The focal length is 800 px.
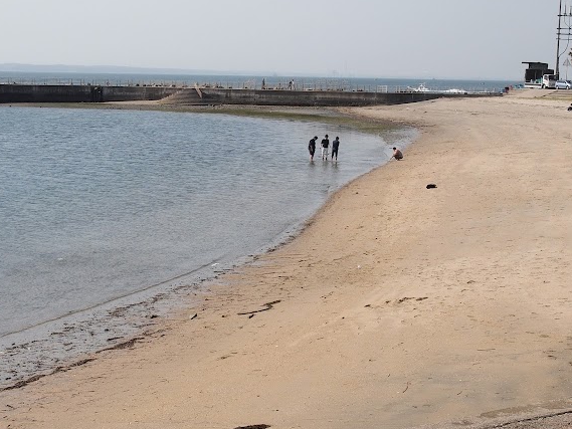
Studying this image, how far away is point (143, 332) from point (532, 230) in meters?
9.47

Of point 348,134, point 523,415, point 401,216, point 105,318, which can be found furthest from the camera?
point 348,134

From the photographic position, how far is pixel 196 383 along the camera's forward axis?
1017cm

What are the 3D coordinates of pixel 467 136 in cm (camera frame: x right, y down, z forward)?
(1088, -469, 4761)

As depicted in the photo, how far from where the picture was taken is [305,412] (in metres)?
8.72

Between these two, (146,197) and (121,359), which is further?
(146,197)

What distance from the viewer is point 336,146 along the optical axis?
40789mm

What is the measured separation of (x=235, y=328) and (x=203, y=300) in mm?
2380

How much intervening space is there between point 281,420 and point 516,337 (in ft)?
13.0

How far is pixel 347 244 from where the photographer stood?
64.5ft

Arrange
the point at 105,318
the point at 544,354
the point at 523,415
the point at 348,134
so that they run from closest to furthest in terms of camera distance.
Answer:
the point at 523,415
the point at 544,354
the point at 105,318
the point at 348,134

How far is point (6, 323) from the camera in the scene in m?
14.3

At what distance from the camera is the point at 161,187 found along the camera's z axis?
33244mm

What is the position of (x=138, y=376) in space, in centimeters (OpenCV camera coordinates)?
(-201, 220, 1084)

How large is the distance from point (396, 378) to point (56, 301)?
27.7ft

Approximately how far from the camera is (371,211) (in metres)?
24.5

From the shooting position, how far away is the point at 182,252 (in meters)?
20.2

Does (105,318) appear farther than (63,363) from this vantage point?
Yes

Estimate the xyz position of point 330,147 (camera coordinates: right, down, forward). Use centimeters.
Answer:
(264, -402, 4744)

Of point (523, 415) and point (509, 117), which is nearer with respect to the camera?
point (523, 415)

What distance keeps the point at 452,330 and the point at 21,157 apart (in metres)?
40.3

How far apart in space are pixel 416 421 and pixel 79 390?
4.58 meters

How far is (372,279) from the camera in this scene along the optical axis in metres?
15.5
